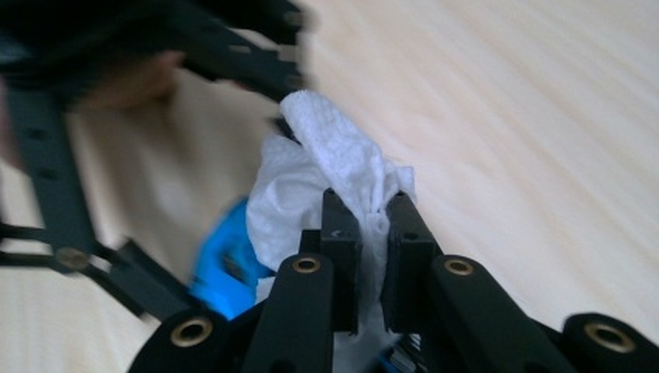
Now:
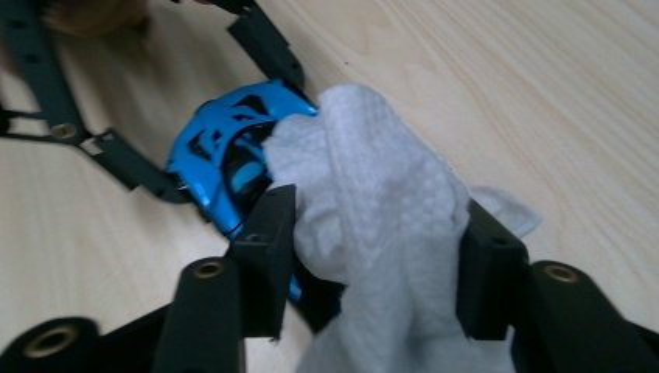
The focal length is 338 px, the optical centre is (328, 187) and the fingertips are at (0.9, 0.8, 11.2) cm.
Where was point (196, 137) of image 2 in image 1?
[228, 248]
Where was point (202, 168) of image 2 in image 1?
[237, 292]
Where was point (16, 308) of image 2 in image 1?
out of view
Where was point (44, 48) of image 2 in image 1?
[63, 162]
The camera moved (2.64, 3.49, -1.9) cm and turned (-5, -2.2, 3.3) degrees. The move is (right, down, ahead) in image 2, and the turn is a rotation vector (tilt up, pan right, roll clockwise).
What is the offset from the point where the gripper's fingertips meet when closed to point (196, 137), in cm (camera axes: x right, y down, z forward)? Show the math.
Same point in image 1: (228, 248)
Lens distortion: small
Without the rotation = (228, 248) rotated by (5, 2.2, -3.3) degrees = (246, 223)
Parallax in y = 223 - 137 = 86 px
Pixels from centre = 223 - 187 = 36 px
Depth = (focal length · move down - pixels from centre · move ahead) / parallax = (338 · 3.49 - 36 · (-1.9)) / 86 = (1179.62 - (-68.4)) / 86 = 1248.02 / 86 = 14.5 cm
Right of the camera = (x - centre x) · depth / focal length = (196 - 328) · 14.5 / 338 = -5.7 cm
Down from the camera = (y - centre y) · depth / focal length = (137 - 187) · 14.5 / 338 = -2.1 cm
Offset = (right, down, depth) - fingertips = (-5.7, -2.1, 14.5) - (0.9, 0.8, 11.2) = (-6.6, -2.9, 3.3) cm
Is that point where the fingertips would close? no
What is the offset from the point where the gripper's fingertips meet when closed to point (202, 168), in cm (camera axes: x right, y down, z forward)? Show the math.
Same point in image 1: (237, 292)
Lens distortion: small
Without the rotation = (237, 292) rotated by (5, 2.2, -3.3) degrees = (258, 264)
Parallax in y = 264 - 168 = 96 px
Pixels from centre = 264 - 187 = 77 px
Depth = (focal length · move down - pixels from centre · move ahead) / parallax = (338 · 3.49 - 77 · (-1.9)) / 96 = (1179.62 - (-146.3)) / 96 = 1325.92 / 96 = 13.8 cm
Right of the camera = (x - centre x) · depth / focal length = (202 - 328) · 13.8 / 338 = -5.1 cm
Down from the camera = (y - centre y) · depth / focal length = (168 - 187) · 13.8 / 338 = -0.8 cm
Offset = (right, down, depth) - fingertips = (-5.1, -0.8, 13.8) - (0.9, 0.8, 11.2) = (-6.0, -1.6, 2.6) cm
Is that point where the fingertips would close? no
